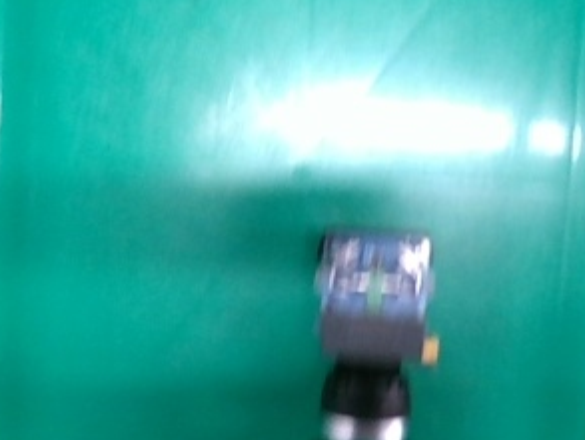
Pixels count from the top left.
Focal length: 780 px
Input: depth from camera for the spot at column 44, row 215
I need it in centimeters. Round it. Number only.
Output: 27
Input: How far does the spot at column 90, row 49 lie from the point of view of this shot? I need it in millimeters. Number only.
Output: 265
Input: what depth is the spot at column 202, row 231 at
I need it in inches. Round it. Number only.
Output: 11
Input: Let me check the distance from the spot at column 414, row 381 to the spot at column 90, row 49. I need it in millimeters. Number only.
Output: 159
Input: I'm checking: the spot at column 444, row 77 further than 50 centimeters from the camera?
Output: no
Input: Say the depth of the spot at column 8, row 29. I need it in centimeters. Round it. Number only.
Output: 27
